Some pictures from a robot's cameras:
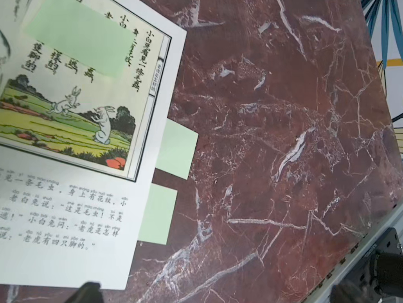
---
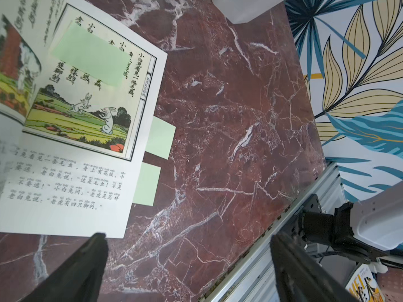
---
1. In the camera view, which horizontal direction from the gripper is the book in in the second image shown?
left
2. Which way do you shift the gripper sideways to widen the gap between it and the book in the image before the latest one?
right
